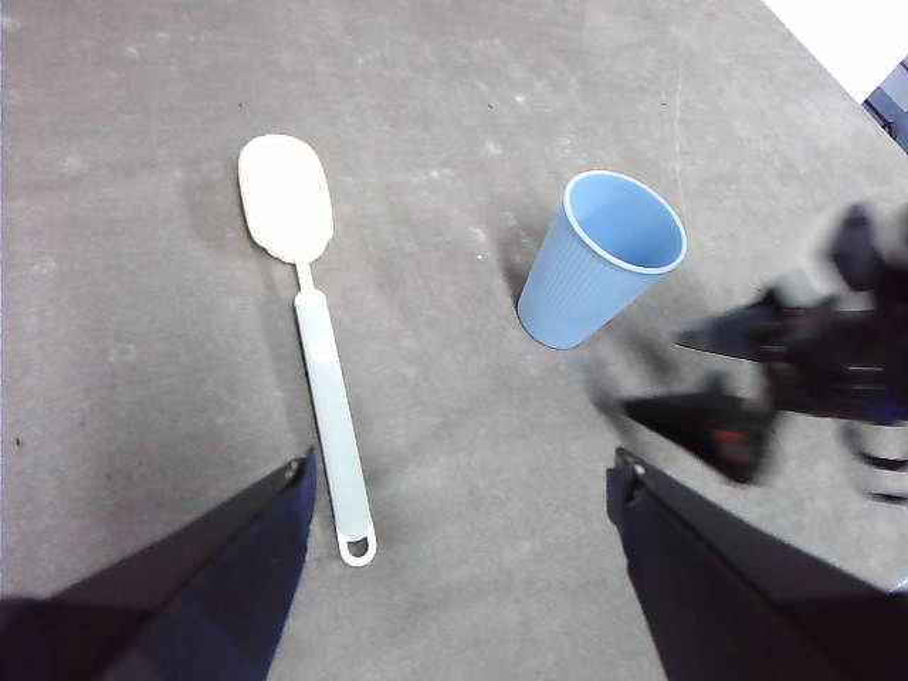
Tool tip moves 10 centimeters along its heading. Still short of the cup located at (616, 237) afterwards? yes
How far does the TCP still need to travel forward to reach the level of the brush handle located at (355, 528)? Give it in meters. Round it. About 0.18 meters.
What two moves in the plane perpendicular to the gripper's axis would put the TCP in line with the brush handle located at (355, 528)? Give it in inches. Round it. Go 2 inches left and 6 inches down.
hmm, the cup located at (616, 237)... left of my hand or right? Easy: right.
